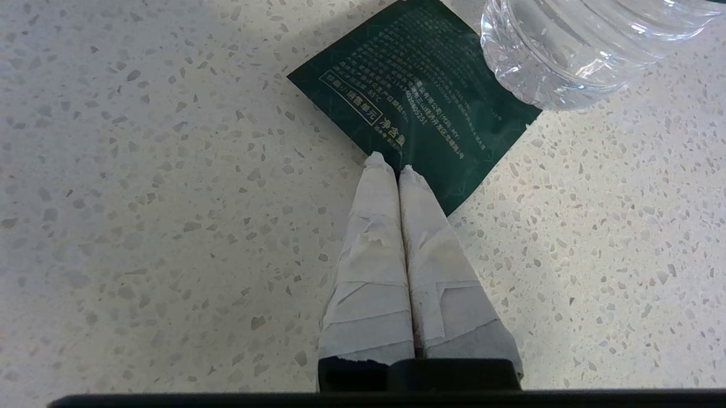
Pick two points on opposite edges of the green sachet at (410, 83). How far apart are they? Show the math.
Real size ~ 7.5 cm
Edges: (354, 29), (495, 165)
Size in pixels = sqrt((495 - 354)**2 + (165 - 29)**2) = 196 px
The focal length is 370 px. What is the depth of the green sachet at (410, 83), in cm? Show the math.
Distance = focal length * real size / size in pixels = 370 * 7.5 / 196 = 14.2 cm
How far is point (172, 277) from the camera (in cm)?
10.5
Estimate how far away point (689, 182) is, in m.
0.163
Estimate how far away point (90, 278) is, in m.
0.100
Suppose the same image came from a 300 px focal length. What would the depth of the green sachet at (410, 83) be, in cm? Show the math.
Distance = focal length * real size / size in pixels = 300 * 7.5 / 196 = 11.5 cm
